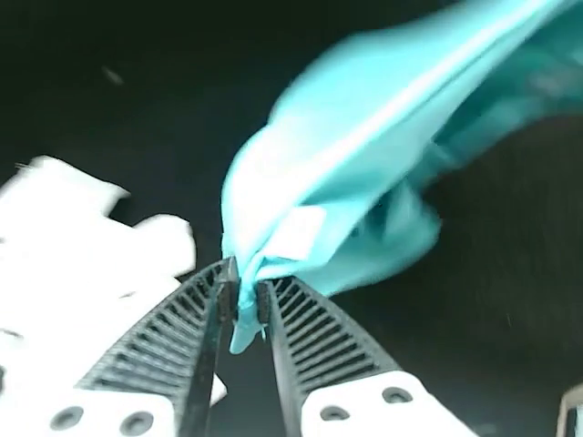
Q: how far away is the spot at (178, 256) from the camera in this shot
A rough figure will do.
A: ~36 centimeters.
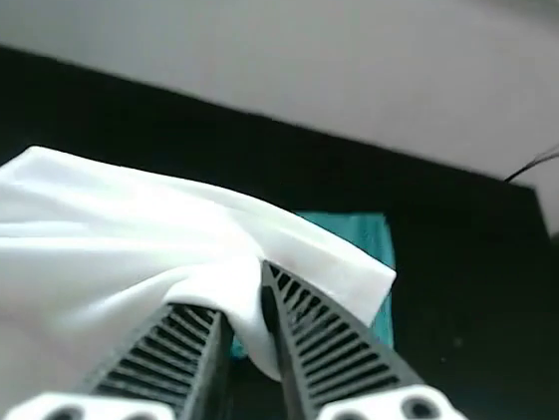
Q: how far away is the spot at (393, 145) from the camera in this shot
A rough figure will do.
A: ~61 centimeters.
